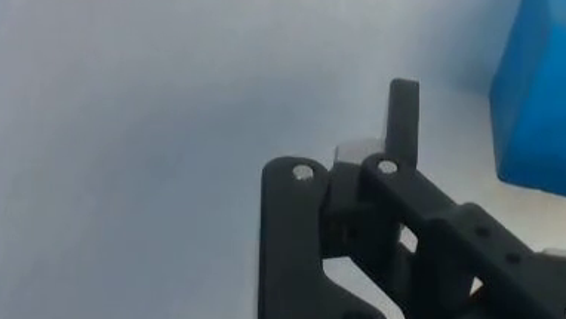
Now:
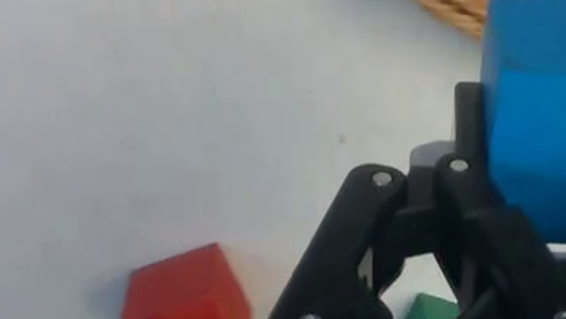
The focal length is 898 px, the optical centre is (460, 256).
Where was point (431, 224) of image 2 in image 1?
moved
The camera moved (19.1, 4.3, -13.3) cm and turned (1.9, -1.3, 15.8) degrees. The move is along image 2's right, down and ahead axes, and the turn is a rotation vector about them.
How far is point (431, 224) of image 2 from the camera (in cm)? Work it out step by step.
In image 1: it moved, so can't triangulate
Depth by eye ≈ 18.5 cm
